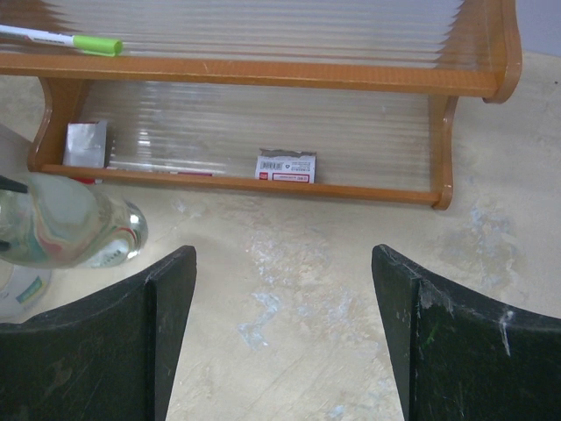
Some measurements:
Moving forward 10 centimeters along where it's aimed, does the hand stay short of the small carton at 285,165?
Yep
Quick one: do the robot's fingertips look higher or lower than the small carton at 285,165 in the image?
Lower
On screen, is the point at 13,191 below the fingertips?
Nope
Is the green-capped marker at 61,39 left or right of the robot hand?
Left
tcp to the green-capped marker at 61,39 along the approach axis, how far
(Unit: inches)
8.9 inches
